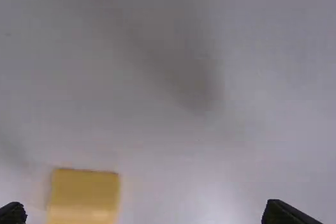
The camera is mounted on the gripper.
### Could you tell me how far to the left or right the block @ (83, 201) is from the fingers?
2.9 cm to the left.

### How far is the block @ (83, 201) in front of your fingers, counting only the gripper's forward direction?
1.8 cm.

